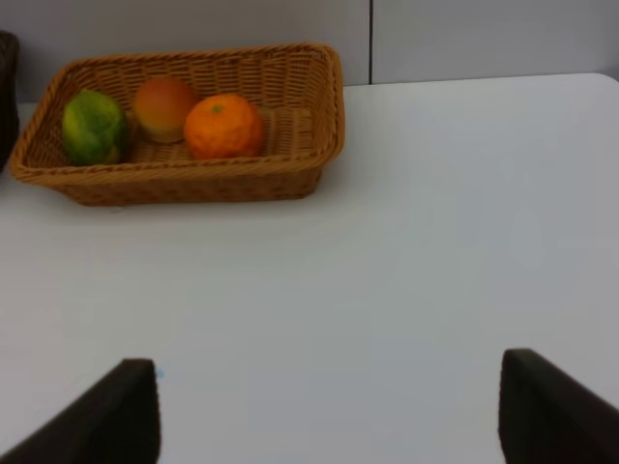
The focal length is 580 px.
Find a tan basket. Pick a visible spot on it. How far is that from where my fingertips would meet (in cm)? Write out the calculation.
Where the fingertips would meet: at (330, 386), depth ≈ 12.0 cm
Tan basket: at (194, 178), depth ≈ 49.9 cm
Forward = object depth - fingertip depth = 49.9 - 12.0 = 37.9 cm
Right of the fingertips ≈ -10.2 cm
Down from the fingertips ≈ -8.0 cm
Straight-line distance = √(forward² + right² + down²) = √(37.9² + (-10.2)² + (-8.0)²) = 40.1 cm
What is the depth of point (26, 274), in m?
0.514
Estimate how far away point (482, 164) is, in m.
0.567
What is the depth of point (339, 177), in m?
0.571
